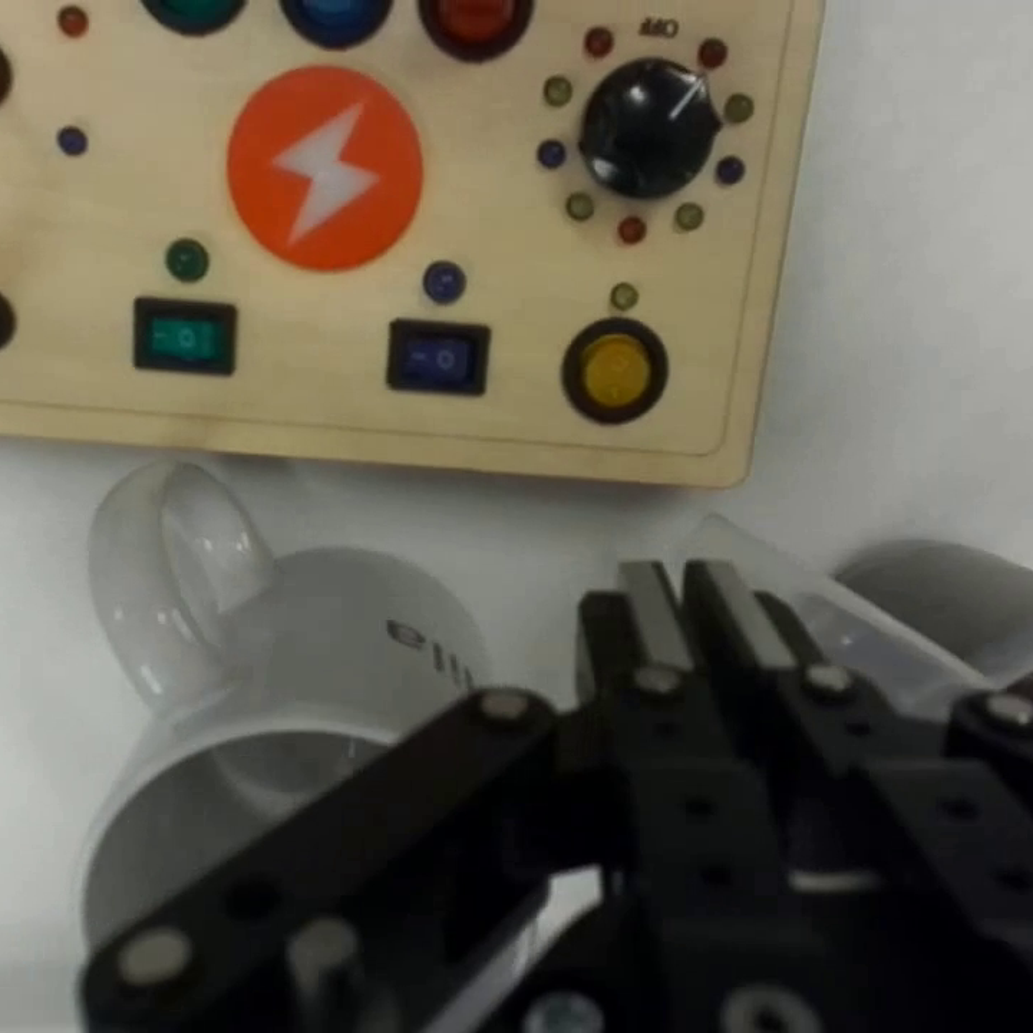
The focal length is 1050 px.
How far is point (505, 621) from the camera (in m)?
0.271
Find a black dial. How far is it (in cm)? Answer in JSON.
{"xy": [653, 118], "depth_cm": 19.9}
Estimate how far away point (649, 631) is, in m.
0.144
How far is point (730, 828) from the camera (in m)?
0.094
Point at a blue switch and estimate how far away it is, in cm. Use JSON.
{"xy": [436, 357], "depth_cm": 22.3}
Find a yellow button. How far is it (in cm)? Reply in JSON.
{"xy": [620, 376], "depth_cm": 22.7}
